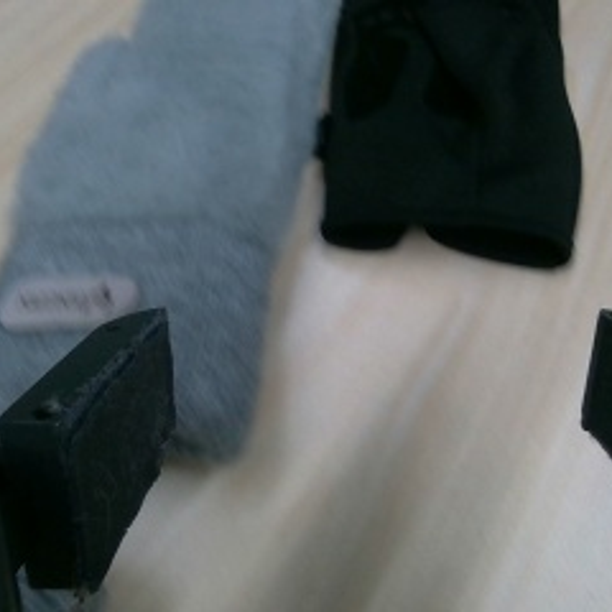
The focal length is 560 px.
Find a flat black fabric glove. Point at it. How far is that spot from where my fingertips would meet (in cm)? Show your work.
Where the fingertips would meet: pixel (378, 343), depth ≈ 11.4 cm
Flat black fabric glove: pixel (447, 121), depth ≈ 19.8 cm
Forward = object depth - fingertip depth = 19.8 - 11.4 = 8.4 cm
Right of the fingertips ≈ 3.2 cm
Down from the fingertips ≈ -7.4 cm
Distance = √(forward² + right² + down²) = √(8.4² + 3.2² + (-7.4)²) = 11.6 cm
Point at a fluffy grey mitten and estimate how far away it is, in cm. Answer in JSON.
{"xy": [161, 202], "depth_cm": 19.7}
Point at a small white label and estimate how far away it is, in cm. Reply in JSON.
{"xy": [67, 302], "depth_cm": 17.9}
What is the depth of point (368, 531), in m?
0.150
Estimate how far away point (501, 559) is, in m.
0.146
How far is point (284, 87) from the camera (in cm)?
22.3
